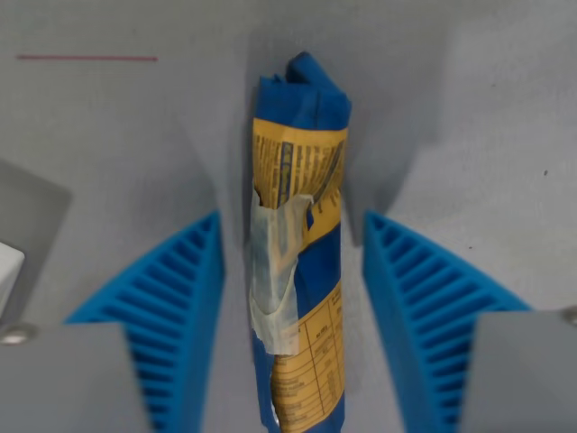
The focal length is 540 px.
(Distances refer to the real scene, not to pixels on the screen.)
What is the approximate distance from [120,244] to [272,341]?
7.2 centimetres

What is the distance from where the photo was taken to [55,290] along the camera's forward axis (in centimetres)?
21.7

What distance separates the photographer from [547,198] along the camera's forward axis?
0.20 metres

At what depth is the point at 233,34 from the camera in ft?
0.58

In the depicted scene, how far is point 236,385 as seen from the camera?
23.9 cm

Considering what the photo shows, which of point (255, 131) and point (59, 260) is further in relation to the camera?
point (59, 260)

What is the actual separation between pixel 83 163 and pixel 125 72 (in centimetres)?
3.7

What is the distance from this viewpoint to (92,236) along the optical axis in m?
0.21

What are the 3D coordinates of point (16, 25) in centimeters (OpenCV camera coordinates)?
(-8.8, -6.3, 17.6)

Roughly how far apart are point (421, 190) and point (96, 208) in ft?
0.40

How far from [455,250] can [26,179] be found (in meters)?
0.16

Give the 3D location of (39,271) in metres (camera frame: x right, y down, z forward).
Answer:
(-0.098, 0.019, 0.213)

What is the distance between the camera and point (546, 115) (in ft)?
0.63

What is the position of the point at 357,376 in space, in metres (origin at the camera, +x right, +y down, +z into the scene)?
(0.029, 0.067, 0.238)

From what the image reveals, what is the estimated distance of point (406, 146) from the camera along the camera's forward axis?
7.65 inches

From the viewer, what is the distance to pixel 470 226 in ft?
0.68

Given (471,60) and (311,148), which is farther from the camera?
(471,60)

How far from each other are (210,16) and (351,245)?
0.315 feet

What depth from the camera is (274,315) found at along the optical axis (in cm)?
18.0

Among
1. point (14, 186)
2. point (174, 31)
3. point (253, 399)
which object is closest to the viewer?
point (174, 31)

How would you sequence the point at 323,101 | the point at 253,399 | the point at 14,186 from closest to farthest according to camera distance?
the point at 323,101 → the point at 14,186 → the point at 253,399

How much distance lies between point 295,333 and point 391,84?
0.298ft

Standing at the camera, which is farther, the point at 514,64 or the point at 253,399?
the point at 253,399
